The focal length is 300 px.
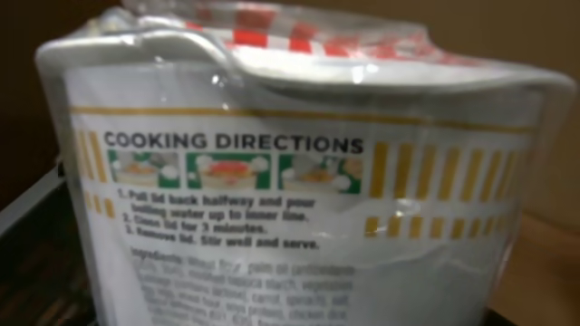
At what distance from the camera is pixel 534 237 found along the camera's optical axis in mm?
515

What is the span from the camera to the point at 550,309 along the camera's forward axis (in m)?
0.450

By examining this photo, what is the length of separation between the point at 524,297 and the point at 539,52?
366 millimetres

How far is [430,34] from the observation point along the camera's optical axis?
407mm

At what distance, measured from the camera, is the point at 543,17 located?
0.343m

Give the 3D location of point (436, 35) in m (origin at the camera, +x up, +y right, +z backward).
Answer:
(0.177, 0.202, -0.404)

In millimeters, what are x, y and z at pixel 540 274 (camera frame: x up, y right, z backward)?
(-183, 411, -478)

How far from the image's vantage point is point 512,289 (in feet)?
1.522

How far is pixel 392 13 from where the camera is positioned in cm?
41.2

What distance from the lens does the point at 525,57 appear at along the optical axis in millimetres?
369

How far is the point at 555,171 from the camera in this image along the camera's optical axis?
465 millimetres

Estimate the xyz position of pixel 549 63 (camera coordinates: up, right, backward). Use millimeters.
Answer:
(124, 321, -361)

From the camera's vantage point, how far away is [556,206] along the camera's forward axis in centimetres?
51.0
